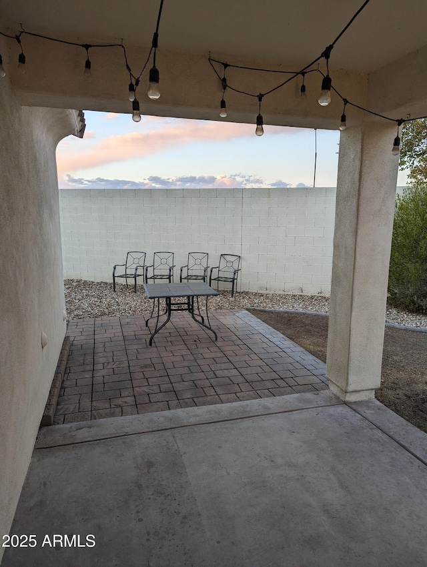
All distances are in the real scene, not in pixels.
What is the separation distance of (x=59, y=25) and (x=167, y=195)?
17.4ft

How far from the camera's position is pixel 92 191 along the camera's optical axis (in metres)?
7.45

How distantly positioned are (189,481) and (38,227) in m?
2.10

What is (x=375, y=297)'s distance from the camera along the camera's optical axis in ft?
9.25

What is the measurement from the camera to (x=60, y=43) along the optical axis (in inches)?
77.5

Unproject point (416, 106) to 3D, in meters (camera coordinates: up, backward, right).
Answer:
(1.09, -2.18, 1.25)

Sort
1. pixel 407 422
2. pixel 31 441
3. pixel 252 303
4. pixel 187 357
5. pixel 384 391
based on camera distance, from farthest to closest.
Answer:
pixel 252 303 → pixel 187 357 → pixel 384 391 → pixel 407 422 → pixel 31 441

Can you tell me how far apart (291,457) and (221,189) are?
18.2 feet

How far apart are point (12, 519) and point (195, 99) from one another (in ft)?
8.14

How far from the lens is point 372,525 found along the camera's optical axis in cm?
173

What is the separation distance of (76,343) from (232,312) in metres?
2.47

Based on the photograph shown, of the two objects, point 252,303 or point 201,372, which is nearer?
point 201,372

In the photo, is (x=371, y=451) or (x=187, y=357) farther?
(x=187, y=357)

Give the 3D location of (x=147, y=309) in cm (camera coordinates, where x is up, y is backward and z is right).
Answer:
(-43, -586, -108)

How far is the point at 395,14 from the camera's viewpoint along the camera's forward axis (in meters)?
1.70

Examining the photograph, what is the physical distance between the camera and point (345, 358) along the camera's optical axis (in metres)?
2.88

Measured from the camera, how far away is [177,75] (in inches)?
85.3

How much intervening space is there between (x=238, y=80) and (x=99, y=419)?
2.53 m

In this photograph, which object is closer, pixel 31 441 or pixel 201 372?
pixel 31 441

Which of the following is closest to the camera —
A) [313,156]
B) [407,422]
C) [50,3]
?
[50,3]

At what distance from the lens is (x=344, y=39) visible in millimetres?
1987

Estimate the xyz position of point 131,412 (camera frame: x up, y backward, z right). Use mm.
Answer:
(-985, -2719, -624)

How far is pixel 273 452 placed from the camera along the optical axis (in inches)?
89.1
